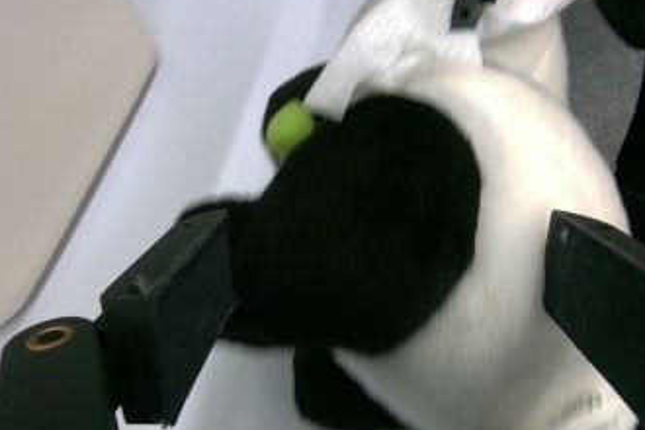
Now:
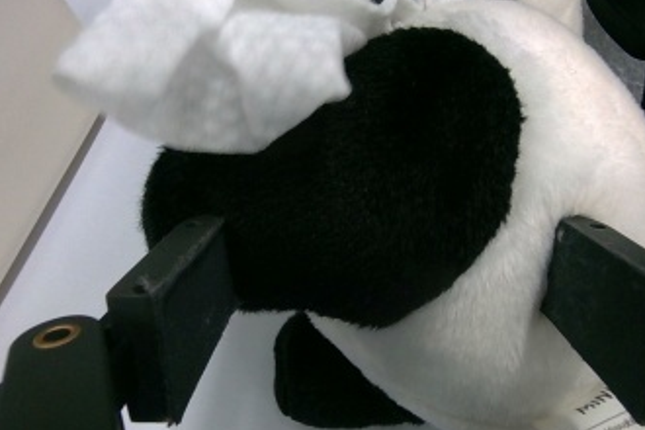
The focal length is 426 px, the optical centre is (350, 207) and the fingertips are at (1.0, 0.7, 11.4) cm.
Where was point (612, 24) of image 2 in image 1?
[616, 16]
